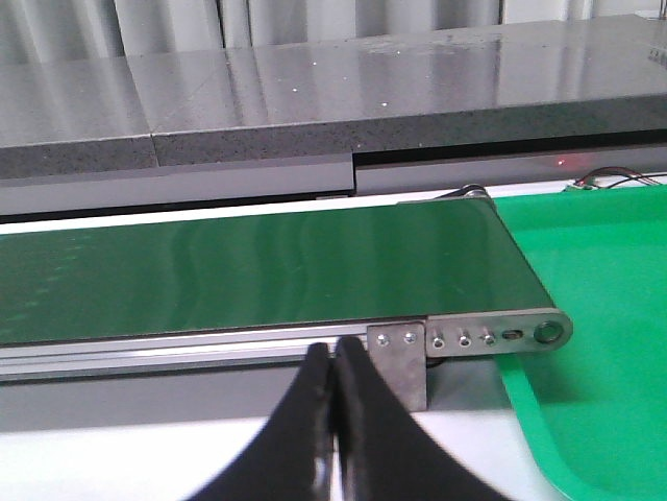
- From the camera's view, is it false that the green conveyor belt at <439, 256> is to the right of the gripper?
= no
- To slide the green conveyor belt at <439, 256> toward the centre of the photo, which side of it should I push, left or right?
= right
